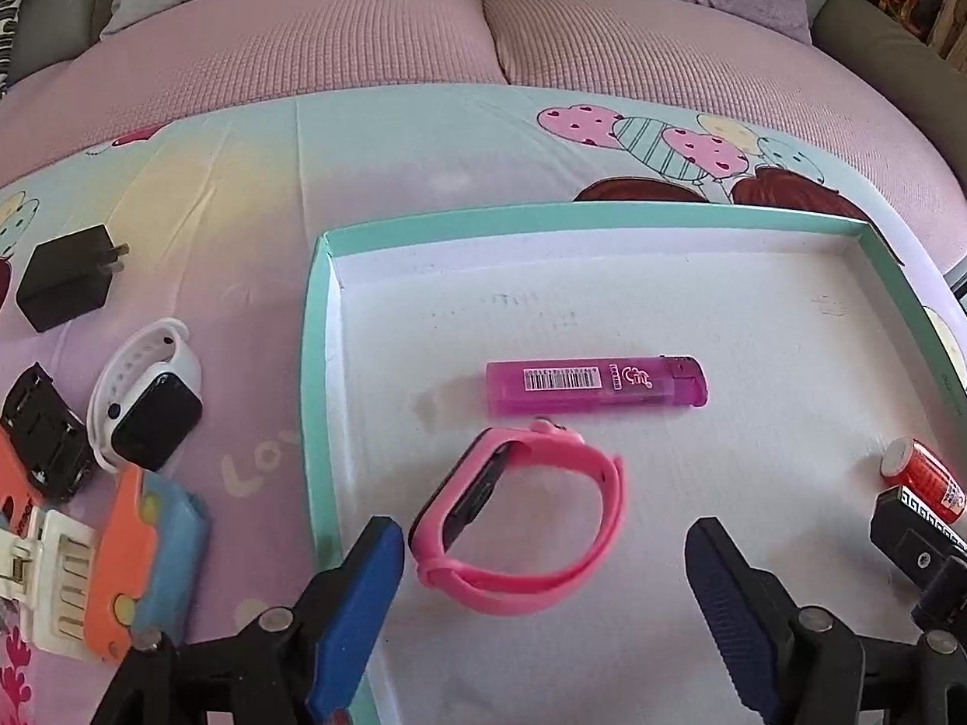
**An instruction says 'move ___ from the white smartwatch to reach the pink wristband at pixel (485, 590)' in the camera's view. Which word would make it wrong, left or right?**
left

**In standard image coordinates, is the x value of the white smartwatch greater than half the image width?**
no

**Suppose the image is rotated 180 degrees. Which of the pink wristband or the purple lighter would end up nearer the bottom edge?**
the purple lighter

